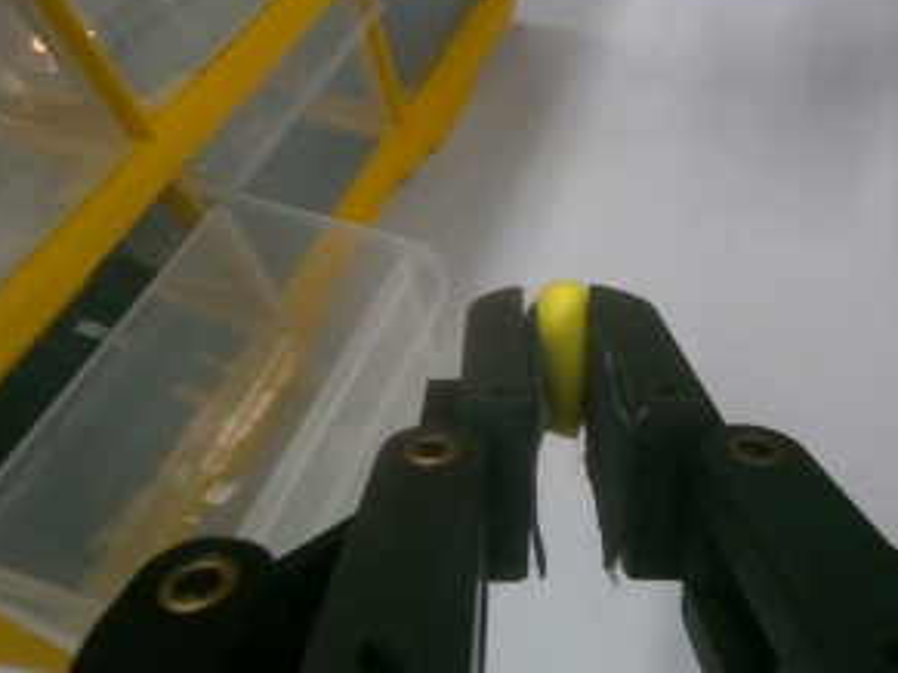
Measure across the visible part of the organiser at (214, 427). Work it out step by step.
Real span ≈ 11.8 cm
Edges: (62, 632), (375, 233)
Apparent span = √((375 − 62)² + (632 − 233)²) = 507 px
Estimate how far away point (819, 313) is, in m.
0.276
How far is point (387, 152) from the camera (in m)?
0.323
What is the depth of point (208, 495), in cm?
24.7
